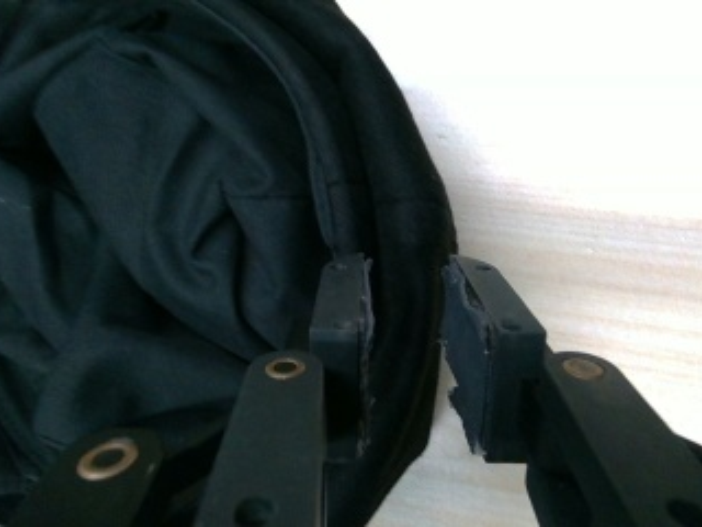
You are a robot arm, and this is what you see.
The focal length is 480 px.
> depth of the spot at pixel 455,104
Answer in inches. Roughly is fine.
7 in
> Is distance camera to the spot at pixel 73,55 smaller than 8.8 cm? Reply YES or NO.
NO
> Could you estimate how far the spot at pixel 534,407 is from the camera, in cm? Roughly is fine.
8 cm
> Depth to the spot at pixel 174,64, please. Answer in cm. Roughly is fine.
14 cm
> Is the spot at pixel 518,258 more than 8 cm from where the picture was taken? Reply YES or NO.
YES
